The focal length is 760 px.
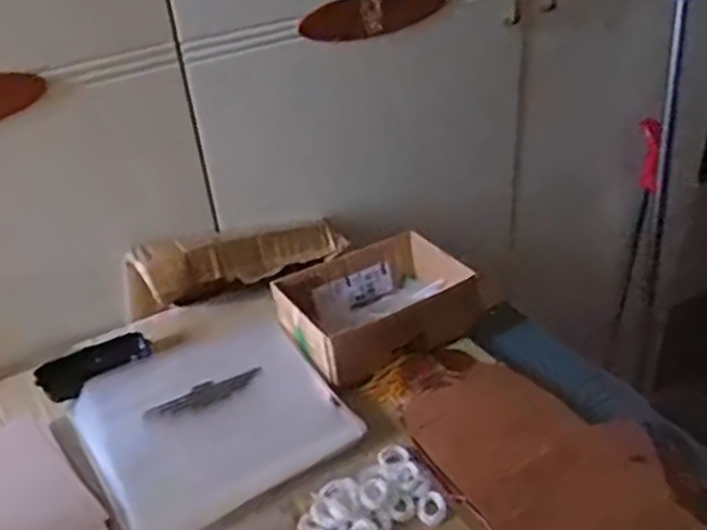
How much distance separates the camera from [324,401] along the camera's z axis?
74.2cm

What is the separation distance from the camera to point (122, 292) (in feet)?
2.883

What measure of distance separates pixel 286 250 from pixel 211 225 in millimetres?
94

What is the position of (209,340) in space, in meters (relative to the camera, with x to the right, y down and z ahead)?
(-0.155, 0.083, 0.836)

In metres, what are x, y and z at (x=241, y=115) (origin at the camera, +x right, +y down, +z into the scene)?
(-0.126, -0.169, 0.893)

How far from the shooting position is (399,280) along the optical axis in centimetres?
92.2

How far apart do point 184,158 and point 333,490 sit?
0.423 meters

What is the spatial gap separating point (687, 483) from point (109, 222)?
2.149 ft

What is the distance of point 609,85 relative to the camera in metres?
1.136

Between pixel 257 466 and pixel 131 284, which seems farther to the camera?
pixel 131 284

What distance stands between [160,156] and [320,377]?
30.7 cm

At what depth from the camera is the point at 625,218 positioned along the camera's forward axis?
1.237 m

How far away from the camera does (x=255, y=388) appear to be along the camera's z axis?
0.774m

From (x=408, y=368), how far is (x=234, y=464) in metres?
0.207

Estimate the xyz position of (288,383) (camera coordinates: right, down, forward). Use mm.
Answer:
(-65, 121, 772)

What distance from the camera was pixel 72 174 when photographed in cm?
82.7

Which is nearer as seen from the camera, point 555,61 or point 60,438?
point 60,438

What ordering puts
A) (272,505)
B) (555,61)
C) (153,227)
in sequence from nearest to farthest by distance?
(272,505)
(153,227)
(555,61)

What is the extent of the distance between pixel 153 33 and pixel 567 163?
69.7 cm

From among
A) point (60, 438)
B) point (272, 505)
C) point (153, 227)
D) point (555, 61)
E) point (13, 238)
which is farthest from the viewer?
point (555, 61)

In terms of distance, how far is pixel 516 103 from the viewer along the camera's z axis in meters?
1.127

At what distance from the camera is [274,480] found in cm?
68.5
